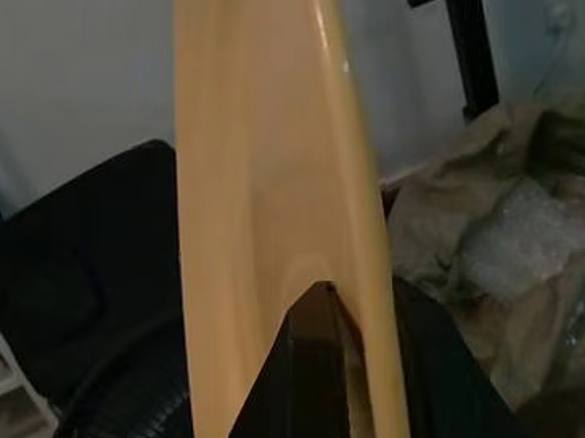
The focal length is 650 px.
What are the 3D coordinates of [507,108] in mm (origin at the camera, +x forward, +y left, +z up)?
(884, -287, 148)

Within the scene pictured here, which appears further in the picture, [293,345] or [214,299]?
[214,299]

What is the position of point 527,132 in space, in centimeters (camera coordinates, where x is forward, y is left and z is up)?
(85.1, -30.3, 11.1)

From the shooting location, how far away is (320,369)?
0.261ft

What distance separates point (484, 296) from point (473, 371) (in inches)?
29.34

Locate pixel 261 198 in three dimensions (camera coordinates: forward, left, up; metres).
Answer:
(0.160, 0.008, 0.005)

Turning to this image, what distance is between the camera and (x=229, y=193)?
7.25 inches

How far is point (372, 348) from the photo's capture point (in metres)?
0.072

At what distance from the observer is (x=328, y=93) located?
0.071 metres

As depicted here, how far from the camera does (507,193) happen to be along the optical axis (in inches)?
33.45

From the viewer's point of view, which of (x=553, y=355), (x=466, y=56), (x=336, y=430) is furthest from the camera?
(x=466, y=56)

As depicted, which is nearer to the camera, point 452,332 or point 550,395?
point 452,332

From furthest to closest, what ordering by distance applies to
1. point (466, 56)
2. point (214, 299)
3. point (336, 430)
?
1. point (466, 56)
2. point (214, 299)
3. point (336, 430)

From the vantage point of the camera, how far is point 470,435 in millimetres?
71

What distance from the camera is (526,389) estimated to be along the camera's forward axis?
2.129 ft

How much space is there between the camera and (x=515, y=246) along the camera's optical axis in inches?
31.52

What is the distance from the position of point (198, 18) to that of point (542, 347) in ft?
1.920

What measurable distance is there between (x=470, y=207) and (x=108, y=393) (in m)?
0.498

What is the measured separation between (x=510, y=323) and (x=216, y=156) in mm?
574

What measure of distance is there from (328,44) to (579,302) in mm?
662

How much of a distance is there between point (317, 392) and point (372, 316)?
1.1 cm

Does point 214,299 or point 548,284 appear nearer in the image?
point 214,299

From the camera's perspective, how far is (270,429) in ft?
0.241
